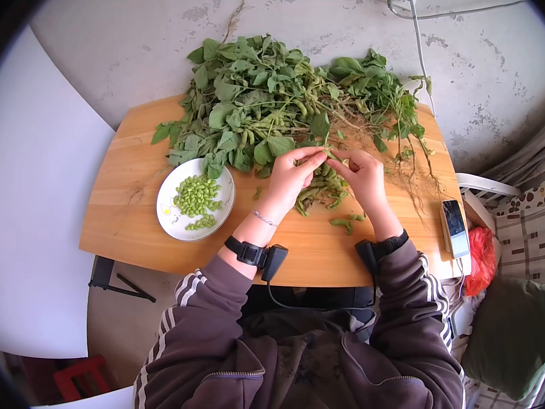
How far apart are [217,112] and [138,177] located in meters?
0.304

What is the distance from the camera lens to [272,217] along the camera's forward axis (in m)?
0.368

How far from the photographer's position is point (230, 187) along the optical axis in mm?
457

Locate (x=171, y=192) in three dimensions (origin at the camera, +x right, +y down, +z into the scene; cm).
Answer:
(-25.3, -3.1, 48.0)

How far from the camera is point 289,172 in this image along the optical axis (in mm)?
368

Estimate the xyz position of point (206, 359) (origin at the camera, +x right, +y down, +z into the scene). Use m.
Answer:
(-0.092, 0.203, 0.212)

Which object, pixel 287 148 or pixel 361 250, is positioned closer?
pixel 361 250

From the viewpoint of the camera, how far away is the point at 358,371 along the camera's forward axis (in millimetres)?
195

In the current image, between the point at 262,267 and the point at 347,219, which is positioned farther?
the point at 347,219

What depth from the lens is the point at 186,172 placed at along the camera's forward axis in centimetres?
49.0

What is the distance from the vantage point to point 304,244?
0.429m

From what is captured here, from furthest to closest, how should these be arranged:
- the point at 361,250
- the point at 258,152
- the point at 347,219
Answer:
the point at 258,152, the point at 347,219, the point at 361,250

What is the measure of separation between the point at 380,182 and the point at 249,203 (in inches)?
10.84

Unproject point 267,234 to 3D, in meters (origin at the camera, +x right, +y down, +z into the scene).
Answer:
(-0.010, 0.054, 0.374)

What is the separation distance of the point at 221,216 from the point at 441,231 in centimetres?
53.3

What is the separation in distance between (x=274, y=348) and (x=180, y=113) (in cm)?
69.6

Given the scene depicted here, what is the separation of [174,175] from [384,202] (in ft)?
1.541

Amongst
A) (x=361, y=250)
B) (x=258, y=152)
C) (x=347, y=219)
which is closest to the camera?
(x=361, y=250)

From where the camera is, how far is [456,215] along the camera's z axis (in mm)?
375

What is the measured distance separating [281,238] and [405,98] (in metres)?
0.504

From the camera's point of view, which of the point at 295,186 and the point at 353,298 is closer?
the point at 295,186

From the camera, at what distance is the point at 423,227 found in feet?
1.318

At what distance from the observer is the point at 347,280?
1.289 feet
